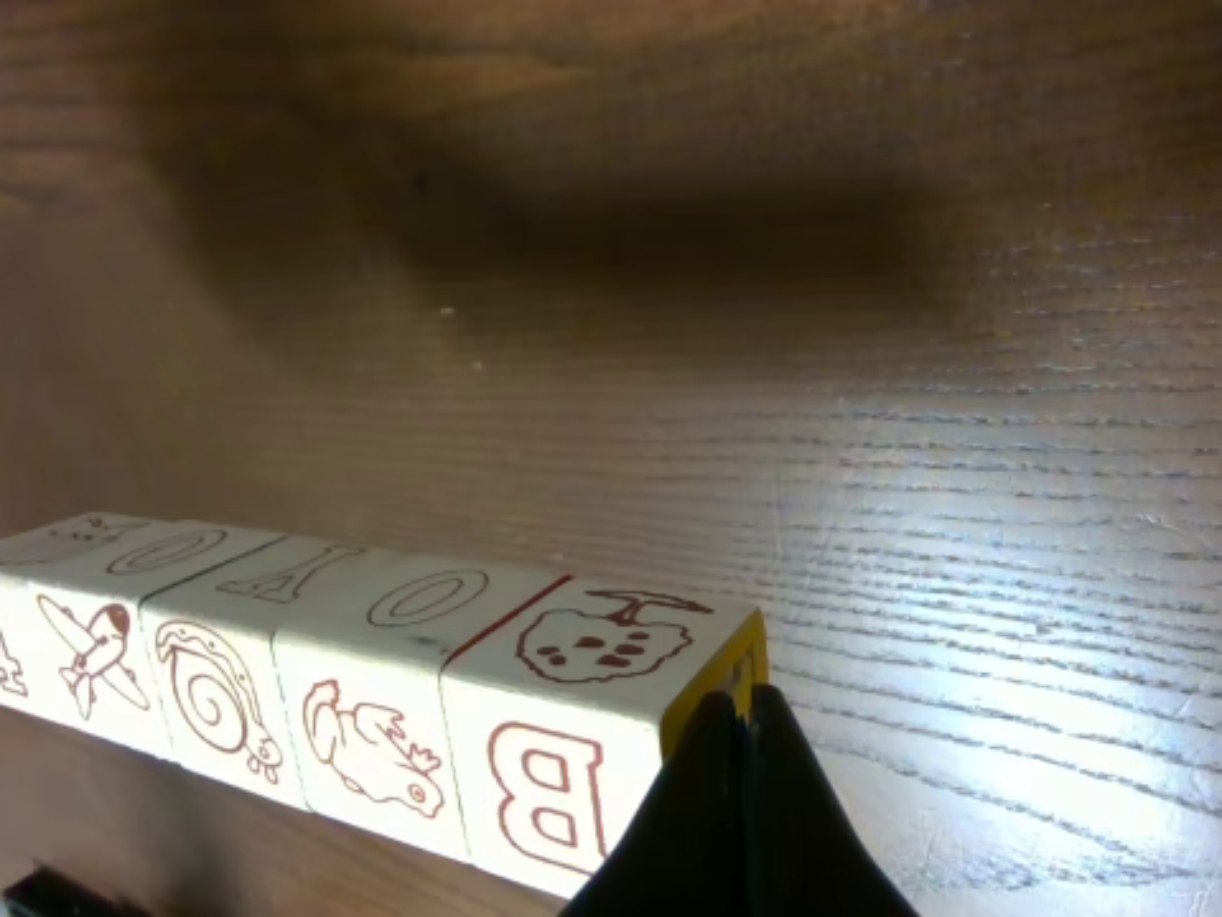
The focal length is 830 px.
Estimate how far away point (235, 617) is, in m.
0.119
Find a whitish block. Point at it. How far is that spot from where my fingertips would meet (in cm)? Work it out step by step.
Where the fingertips would meet: pixel (716, 758), depth ≈ 9.5 cm
Whitish block: pixel (576, 689), depth ≈ 9.6 cm
Forward = object depth − fingertip depth = 9.6 − 9.5 = 0.1 cm
Right of the fingertips ≈ -1.6 cm
Down from the fingertips ≈ -0.8 cm
Straight-line distance = √(forward² + right² + down²) = √(0.1² + (-1.6)² + (-0.8)²) = 1.8 cm
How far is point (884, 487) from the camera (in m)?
0.181
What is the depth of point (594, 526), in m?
0.221
